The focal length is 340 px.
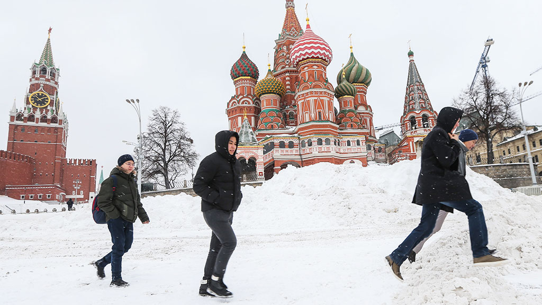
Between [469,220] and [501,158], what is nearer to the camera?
[469,220]

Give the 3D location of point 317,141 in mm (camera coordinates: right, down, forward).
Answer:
(4753, -1155, 34188)

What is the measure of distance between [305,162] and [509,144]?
121 ft

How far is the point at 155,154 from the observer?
3325 cm

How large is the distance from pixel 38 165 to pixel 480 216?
62.0 meters

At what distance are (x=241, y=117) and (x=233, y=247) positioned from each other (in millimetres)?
37383

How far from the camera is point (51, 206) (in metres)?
36.5

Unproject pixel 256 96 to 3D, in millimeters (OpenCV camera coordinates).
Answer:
(-1712, -6816, 41125)

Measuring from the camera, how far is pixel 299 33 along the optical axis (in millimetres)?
45344

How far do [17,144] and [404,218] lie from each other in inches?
2382

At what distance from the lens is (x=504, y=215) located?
512cm

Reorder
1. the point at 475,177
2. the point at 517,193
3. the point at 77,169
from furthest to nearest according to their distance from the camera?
the point at 77,169
the point at 475,177
the point at 517,193

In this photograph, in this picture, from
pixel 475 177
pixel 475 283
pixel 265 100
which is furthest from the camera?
pixel 265 100

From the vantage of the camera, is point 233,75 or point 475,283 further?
point 233,75

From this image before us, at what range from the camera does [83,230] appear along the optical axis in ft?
38.7

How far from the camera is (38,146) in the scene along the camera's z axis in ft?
175

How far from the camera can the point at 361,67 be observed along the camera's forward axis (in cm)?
4447

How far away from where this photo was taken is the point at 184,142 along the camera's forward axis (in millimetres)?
34031

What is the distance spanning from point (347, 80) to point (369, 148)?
9.61m

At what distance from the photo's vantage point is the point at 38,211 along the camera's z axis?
99.8 ft

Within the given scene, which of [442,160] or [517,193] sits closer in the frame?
[442,160]

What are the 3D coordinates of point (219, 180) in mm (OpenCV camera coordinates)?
(-556, 299, 3631)

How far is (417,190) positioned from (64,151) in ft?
214
